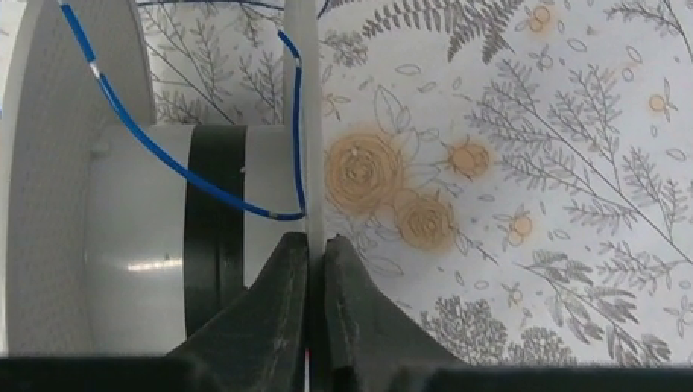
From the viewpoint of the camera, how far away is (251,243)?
0.611 feet

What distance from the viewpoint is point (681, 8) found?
1.151 feet

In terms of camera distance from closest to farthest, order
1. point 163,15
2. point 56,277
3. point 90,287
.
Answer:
point 56,277
point 90,287
point 163,15

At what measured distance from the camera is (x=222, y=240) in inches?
7.27

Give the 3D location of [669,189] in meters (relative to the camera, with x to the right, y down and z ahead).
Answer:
(0.172, -0.004, 0.357)

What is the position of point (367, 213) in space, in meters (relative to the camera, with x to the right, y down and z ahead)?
(0.010, 0.009, 0.337)

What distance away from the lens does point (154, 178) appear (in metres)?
0.18

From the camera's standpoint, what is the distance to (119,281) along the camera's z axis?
0.583ft

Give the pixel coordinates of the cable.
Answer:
(140, 137)

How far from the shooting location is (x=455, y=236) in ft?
1.13

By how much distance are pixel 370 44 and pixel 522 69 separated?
8.0 cm

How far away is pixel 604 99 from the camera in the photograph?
0.35 m

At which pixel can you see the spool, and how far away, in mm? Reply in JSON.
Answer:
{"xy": [128, 254], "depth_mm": 177}

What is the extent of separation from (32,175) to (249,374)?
8.6 centimetres

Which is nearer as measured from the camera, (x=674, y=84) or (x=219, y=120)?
(x=219, y=120)

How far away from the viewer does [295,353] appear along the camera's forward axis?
82 mm

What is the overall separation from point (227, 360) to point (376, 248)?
0.860ft

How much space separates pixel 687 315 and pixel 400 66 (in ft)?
0.68

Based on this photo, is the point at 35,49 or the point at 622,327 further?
the point at 622,327
